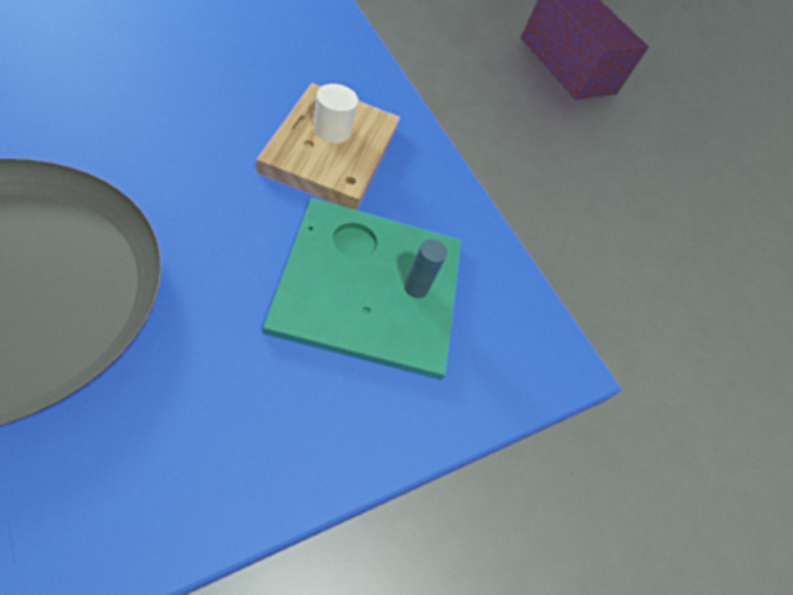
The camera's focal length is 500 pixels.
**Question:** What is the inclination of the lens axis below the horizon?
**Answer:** 55°

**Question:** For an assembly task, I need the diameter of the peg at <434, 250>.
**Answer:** 2 cm

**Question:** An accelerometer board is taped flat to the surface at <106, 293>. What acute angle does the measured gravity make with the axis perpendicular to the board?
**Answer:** 0°

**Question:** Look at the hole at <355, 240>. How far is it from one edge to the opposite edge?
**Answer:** 4 cm

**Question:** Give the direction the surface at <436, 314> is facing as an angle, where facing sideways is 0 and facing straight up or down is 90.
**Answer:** 90°

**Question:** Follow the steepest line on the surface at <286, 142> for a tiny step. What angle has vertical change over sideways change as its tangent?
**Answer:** 0°

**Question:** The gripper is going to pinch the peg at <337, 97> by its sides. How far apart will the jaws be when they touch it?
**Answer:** 4 cm

